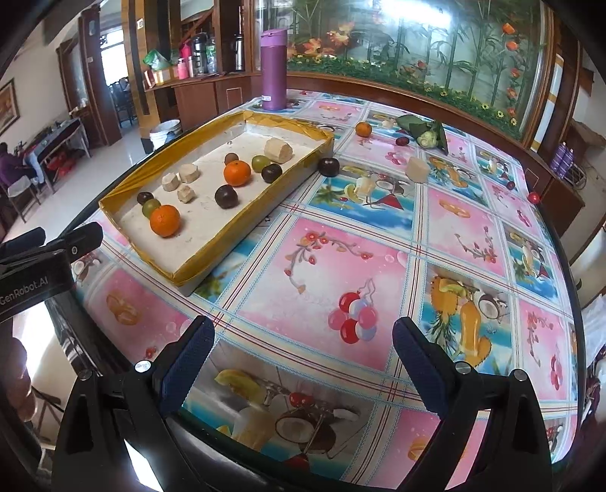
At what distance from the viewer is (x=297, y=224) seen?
0.241 meters

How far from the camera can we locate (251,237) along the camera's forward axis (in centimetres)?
22.8

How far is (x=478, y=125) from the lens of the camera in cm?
85.2

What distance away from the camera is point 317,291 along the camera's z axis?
0.631 feet

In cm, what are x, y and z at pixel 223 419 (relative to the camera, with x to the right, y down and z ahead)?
(-5.2, 11.2, 12.1)

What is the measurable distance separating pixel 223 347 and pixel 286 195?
173mm

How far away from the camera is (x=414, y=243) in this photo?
0.232 m

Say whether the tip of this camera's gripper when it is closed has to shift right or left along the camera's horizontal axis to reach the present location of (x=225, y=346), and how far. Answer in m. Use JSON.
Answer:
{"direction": "left", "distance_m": 0.057}

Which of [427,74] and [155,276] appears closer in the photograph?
[155,276]

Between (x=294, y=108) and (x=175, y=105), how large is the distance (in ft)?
6.165

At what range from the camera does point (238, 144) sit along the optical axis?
35.3 centimetres

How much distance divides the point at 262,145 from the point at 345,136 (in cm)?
16.0

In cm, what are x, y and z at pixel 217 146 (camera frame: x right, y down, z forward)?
(-14.1, -17.8, 34.3)

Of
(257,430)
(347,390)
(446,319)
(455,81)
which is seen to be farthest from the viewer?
(455,81)

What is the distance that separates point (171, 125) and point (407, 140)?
6.329 feet

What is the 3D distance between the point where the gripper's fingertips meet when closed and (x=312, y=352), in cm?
4.6

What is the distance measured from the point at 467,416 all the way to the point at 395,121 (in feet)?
1.946

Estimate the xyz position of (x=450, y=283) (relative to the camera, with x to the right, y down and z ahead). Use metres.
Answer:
(0.151, 0.031, 0.200)

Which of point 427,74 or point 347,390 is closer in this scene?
point 347,390

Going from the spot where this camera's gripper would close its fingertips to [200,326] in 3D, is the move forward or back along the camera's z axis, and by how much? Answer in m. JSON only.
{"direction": "back", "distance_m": 0.038}

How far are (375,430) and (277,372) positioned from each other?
0.082m

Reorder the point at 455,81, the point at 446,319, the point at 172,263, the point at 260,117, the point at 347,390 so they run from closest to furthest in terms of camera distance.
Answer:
the point at 347,390 → the point at 446,319 → the point at 172,263 → the point at 260,117 → the point at 455,81

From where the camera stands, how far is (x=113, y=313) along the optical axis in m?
0.158

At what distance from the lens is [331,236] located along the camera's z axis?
0.232 metres

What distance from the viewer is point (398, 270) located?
0.209 meters

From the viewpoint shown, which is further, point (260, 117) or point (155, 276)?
point (260, 117)

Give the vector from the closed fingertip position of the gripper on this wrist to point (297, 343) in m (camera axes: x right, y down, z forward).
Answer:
(-0.004, 0.030, 0.033)
